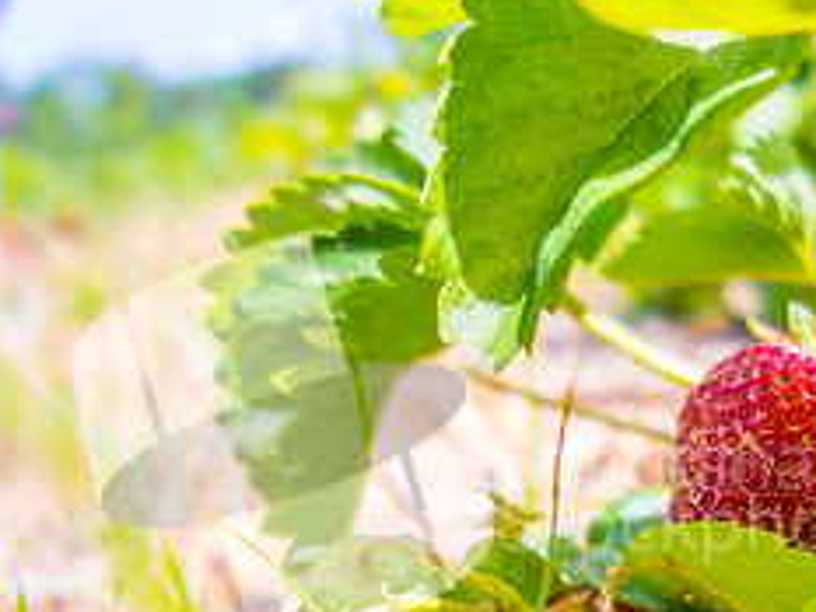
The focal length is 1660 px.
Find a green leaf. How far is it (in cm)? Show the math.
Pixel: (558, 138)
Endpoints: (460, 306), (625, 36)
Apparent size = √((625 − 460)² + (306 − 36)²) = 316 px
Real size ≈ 4.3 cm
Depth = focal length × real size / apparent size = 1660 × 4.3 / 316 = 22.6 cm
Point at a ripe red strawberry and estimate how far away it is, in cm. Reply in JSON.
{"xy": [793, 452], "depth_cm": 23.2}
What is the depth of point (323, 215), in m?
0.296
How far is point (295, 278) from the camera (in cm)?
29.4
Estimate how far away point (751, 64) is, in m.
0.232
